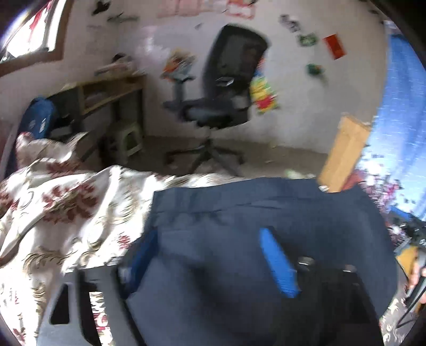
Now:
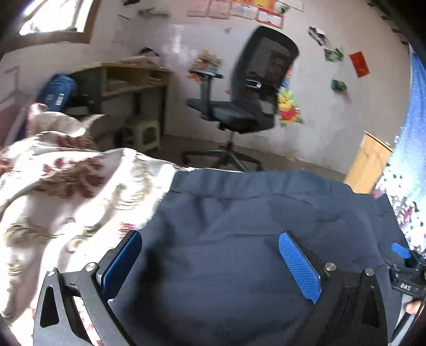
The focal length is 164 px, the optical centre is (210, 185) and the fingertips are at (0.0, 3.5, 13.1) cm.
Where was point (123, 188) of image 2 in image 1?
[115, 205]
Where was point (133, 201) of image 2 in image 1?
[125, 215]
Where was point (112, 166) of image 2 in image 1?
[102, 187]
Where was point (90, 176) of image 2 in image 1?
[86, 199]
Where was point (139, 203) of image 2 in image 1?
[131, 215]
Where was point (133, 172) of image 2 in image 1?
[121, 190]
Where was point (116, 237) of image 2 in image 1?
[117, 248]
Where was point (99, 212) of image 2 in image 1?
[99, 229]
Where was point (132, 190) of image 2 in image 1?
[123, 205]
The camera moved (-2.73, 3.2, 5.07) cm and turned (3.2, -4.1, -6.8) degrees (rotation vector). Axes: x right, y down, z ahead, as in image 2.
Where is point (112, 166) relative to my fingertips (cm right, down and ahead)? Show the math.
Same point in image 1: (102, 187)
Lens distortion: significant, but it mostly cancels in the depth
Without the rotation = (102, 187) rotated by (-3.2, 4.1, 6.8) degrees = (118, 184)
Shift in y = 184 - 166 = 18 px
Pixels from centre = 184 - 185 = -1 px
Depth = (focal length * move down - pixels from centre * move ahead) / shift = (164 * 3.2 - (-1) * 5.07) / 18 = (524.8 - (-5.07)) / 18 = 529.87 / 18 = 29.4 cm
Right of the camera ~ -20.1 cm
Down from the camera ~ -3.9 cm
Offset = (right, down, depth) - fingertips = (-20.1, -3.9, 29.4) - (0.0, 3.5, 13.1) = (-20.1, -7.4, 16.3) cm
Is that point where the fingertips would close? no
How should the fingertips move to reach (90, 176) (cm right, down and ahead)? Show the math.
Same point in image 1: (86, 199)
Lens distortion: too large to triangulate
Depth ~ 25.2 cm
Right of the camera ~ -22.8 cm
Down from the camera ~ -1.8 cm
Offset = (right, down, depth) - fingertips = (-22.8, -1.8, 25.2) - (0.0, 3.5, 13.1) = (-22.8, -5.3, 12.1) cm
Is that point where the fingertips would close? no
